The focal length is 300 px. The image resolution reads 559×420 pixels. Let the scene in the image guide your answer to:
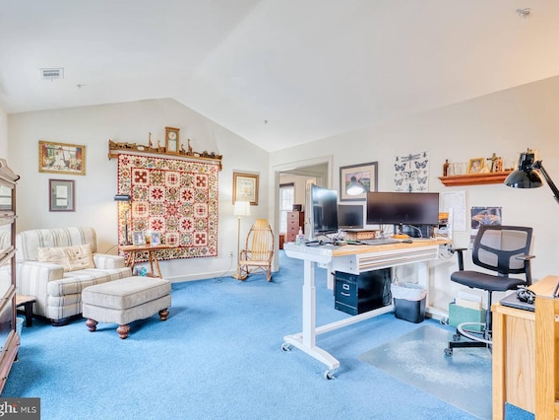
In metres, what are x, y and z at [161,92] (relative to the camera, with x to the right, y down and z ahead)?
(-1.65, -1.65, 4.23)

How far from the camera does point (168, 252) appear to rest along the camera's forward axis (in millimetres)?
4689

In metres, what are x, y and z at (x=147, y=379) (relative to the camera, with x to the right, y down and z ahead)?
(-0.90, 1.15, 2.05)

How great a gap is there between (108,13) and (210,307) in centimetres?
292

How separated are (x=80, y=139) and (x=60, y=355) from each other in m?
2.85

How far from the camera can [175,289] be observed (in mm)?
4351

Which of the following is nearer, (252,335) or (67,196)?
(252,335)

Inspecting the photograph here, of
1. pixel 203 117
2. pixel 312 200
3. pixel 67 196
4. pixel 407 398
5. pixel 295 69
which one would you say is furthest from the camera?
pixel 203 117

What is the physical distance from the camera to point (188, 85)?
4113mm

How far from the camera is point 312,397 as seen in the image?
71.8 inches

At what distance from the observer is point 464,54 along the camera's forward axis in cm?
242

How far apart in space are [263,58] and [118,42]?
1.36 meters

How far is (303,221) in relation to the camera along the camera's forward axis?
339 inches

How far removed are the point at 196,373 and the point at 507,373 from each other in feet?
6.03

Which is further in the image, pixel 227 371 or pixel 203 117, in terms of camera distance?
pixel 203 117

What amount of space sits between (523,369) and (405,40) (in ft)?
7.91

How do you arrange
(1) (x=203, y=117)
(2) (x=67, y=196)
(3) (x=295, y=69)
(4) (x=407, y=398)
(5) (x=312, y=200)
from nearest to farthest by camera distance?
(4) (x=407, y=398), (5) (x=312, y=200), (3) (x=295, y=69), (2) (x=67, y=196), (1) (x=203, y=117)

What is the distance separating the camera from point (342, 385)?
196 cm

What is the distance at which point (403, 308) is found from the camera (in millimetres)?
3136

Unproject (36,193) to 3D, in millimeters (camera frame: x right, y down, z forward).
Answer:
(-3020, -204, 3797)

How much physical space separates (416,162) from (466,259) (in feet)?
3.86

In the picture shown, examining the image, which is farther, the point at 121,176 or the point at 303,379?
the point at 121,176

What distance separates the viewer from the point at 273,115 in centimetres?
437
